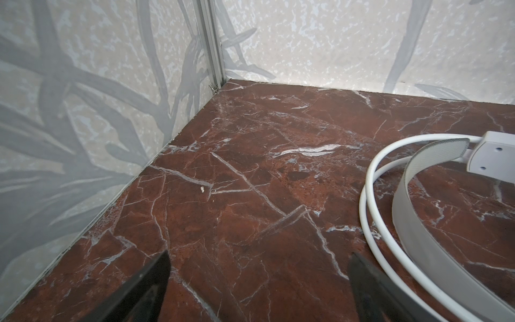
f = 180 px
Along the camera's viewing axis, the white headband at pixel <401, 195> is 16.3 cm out.
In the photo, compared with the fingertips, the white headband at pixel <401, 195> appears higher.
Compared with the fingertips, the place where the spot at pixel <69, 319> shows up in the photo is lower.
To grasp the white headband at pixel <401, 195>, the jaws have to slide right.
